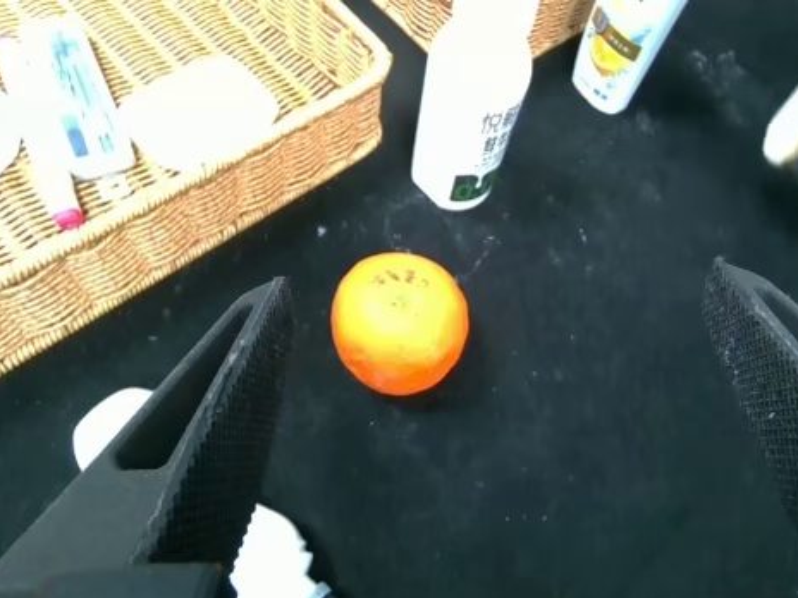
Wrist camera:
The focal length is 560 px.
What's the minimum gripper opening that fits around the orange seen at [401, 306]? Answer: Somewhere near 6.8 cm.
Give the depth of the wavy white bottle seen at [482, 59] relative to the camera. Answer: It's about 28.7 cm away.
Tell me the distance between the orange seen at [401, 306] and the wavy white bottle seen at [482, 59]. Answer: Straight line: 13.6 cm.
